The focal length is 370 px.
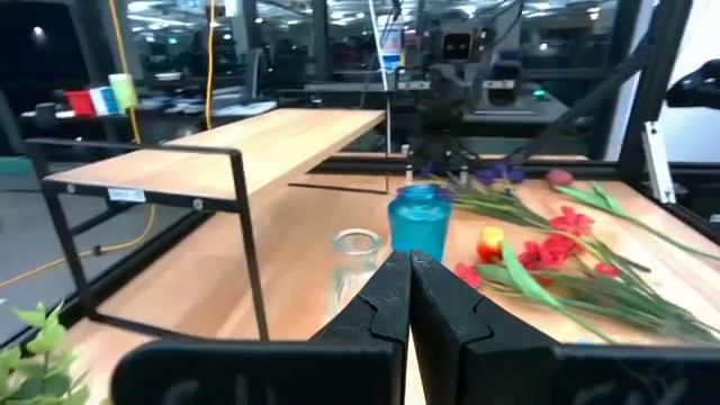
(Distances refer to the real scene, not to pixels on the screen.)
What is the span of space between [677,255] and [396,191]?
410mm

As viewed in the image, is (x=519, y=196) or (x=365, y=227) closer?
(x=365, y=227)

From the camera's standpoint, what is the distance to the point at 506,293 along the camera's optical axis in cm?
38.8

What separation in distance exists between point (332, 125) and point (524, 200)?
1.165ft

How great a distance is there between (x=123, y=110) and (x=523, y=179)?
7.171 ft

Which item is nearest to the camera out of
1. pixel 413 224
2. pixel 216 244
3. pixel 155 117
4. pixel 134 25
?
pixel 413 224

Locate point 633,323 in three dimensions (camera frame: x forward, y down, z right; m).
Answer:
(0.338, 0.110, 0.254)

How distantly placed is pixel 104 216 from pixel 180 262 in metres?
2.593

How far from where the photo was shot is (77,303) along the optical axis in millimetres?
367

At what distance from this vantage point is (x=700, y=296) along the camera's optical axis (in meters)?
0.377

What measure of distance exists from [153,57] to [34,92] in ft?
3.948

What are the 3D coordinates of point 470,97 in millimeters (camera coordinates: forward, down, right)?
(493, -148, 146)

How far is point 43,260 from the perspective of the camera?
209.0 cm

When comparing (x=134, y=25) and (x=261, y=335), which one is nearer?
(x=261, y=335)

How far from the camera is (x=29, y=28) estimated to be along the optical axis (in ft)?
10.344

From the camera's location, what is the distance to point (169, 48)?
3221 mm

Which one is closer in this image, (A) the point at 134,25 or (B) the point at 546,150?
(B) the point at 546,150

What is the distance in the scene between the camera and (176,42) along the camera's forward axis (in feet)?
10.510

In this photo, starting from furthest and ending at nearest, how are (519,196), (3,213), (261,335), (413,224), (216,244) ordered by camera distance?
1. (3,213)
2. (519,196)
3. (216,244)
4. (413,224)
5. (261,335)

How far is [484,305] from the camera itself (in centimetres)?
7.0

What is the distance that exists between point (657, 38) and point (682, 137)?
291mm

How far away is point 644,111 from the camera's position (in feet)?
2.093

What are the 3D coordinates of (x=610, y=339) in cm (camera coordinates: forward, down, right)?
(32.6, 12.0, 22.4)
